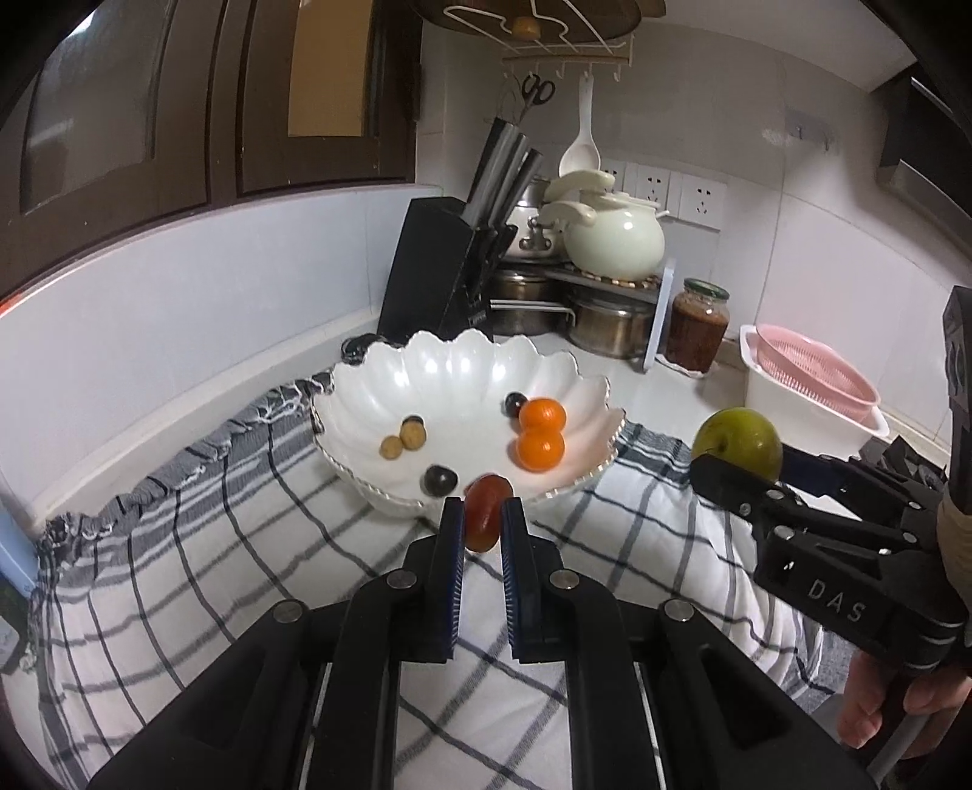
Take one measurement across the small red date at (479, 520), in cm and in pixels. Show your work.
Actual size ≈ 3.0 cm
Edge pixels: (470, 550), (495, 475)
Size in pixels = √((495 − 470)² + (550 − 475)²) = 79 px
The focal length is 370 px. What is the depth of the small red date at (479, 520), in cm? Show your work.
Depth = focal length × actual size / size in pixels = 370 × 3.0 / 79 = 14.1 cm
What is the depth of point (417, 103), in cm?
50.3
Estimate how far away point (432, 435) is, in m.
0.38
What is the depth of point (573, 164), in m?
0.50
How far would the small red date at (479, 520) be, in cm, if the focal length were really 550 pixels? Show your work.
Depth = focal length × actual size / size in pixels = 550 × 3.0 / 79 = 20.9 cm
